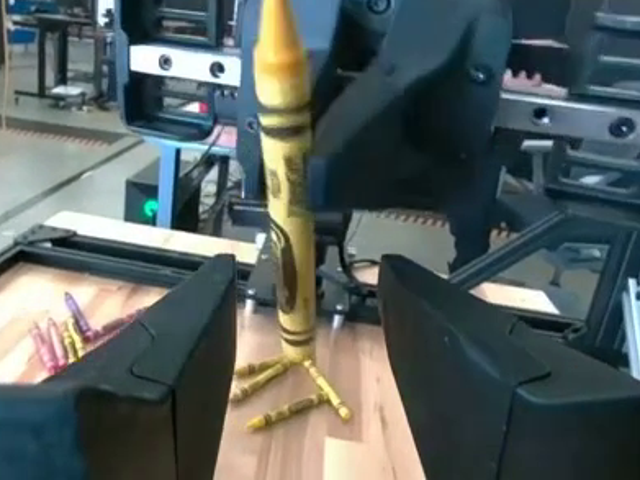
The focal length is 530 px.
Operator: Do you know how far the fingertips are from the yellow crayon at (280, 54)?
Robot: 5.0 centimetres
